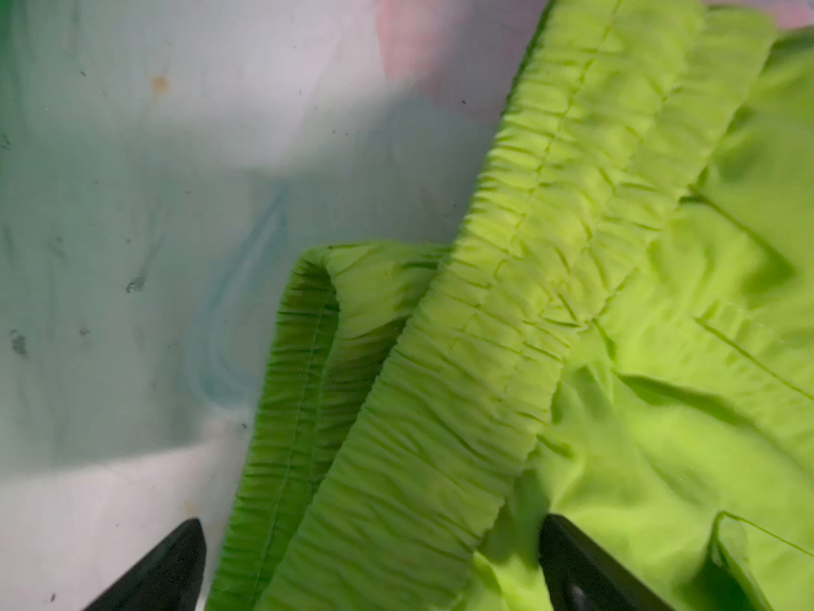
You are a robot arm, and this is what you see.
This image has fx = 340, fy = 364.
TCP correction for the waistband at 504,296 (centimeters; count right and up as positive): 3.2, 5.8
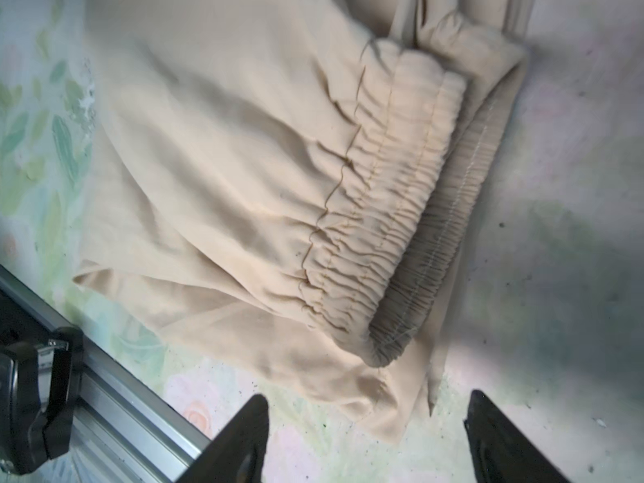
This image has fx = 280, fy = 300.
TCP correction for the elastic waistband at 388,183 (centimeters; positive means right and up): 1.3, 5.6
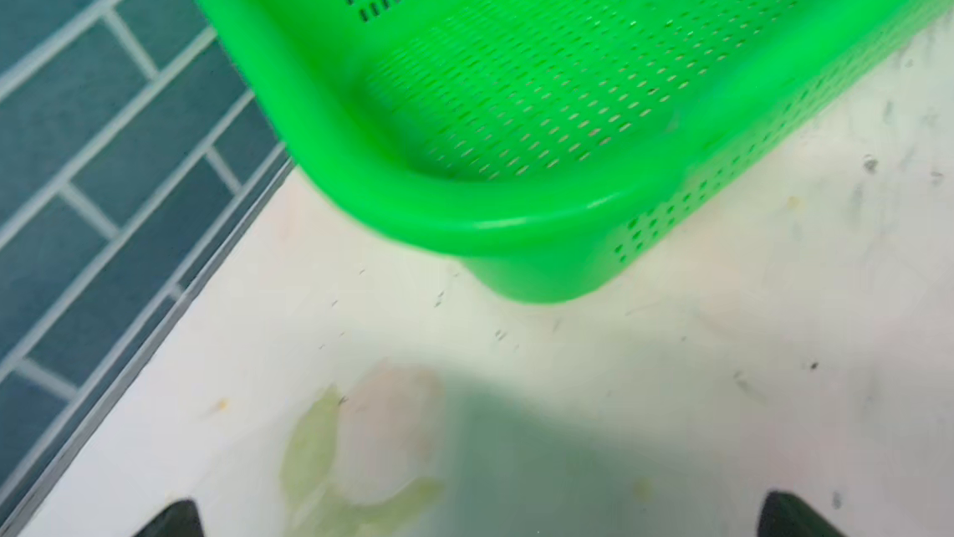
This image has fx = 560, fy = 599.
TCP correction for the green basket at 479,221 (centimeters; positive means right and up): 0.1, 3.2
